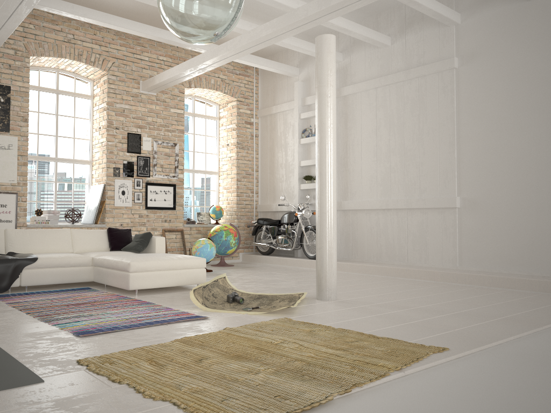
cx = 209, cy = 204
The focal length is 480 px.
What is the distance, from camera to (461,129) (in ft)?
25.0

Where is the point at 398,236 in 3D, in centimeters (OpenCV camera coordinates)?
(332, 57, 843)

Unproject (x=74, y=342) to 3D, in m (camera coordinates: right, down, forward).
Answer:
(-1.00, 1.02, 3.55)

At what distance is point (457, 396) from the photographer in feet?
8.32

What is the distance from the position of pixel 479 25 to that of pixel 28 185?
316 inches

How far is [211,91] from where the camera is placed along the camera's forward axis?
422 inches

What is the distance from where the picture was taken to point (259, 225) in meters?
10.7

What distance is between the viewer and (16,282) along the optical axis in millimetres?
5977

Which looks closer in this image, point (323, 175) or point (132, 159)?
point (323, 175)

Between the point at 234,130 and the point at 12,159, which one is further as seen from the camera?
the point at 234,130

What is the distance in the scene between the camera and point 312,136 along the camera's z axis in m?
9.90

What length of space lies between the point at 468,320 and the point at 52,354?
12.0ft

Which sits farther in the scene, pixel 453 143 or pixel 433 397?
pixel 453 143

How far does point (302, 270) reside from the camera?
29.8ft

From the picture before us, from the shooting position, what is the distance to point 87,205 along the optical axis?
9.29 m

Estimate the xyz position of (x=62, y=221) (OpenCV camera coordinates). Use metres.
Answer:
(-2.81, 0.34, 9.19)

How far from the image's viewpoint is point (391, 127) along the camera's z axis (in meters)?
8.59

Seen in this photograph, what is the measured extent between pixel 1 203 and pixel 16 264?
2.30 metres

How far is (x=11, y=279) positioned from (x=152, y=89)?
491cm

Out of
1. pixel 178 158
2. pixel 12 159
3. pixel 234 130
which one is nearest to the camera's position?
pixel 12 159

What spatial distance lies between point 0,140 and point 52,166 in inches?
53.1

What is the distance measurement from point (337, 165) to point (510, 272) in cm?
362

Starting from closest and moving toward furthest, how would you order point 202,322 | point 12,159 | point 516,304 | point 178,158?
point 202,322
point 516,304
point 12,159
point 178,158
